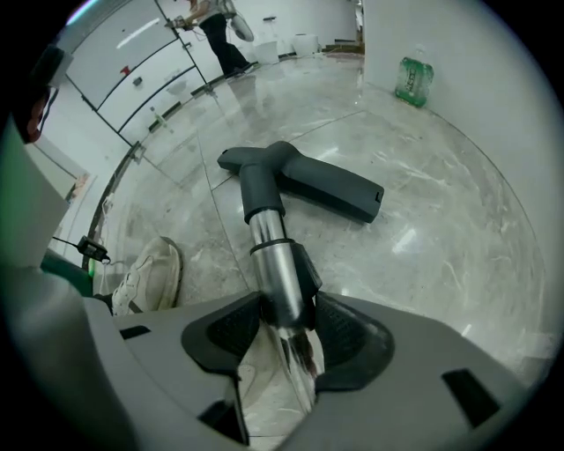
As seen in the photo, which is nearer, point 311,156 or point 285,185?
point 285,185

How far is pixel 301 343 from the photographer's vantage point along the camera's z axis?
77 millimetres

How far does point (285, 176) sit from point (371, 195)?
0.093 m

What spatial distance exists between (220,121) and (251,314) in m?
0.570

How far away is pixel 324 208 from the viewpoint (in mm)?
163

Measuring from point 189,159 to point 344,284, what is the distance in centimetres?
47.0

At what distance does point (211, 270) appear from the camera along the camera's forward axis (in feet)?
0.555

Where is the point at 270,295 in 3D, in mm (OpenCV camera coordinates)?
(-11, 51, 90)

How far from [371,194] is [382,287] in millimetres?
98

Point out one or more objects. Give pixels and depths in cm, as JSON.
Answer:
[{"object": "shiny metal wand", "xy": [277, 272], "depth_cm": 9.5}, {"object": "nozzle", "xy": [308, 180], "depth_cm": 13.7}]

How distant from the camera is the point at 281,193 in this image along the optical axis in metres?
0.186

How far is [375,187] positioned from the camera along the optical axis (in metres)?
0.124

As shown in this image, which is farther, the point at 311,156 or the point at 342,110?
the point at 342,110

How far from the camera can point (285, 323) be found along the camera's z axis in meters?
0.082

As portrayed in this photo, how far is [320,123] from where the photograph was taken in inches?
9.42

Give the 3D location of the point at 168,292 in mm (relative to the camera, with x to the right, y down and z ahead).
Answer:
(-178, 102, 151)

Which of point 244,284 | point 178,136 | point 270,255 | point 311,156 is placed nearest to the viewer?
point 270,255

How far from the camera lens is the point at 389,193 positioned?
0.151 m
